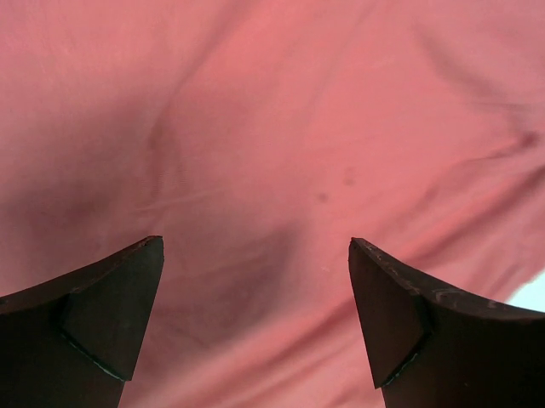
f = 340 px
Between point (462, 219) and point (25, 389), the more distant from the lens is point (462, 219).
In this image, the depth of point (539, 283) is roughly 35.3 centimetres.
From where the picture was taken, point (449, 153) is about 23.8 centimetres away.
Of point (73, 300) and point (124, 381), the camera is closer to point (73, 300).
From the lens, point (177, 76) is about 15.0 centimetres away.
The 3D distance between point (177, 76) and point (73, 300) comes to 10.7 centimetres.
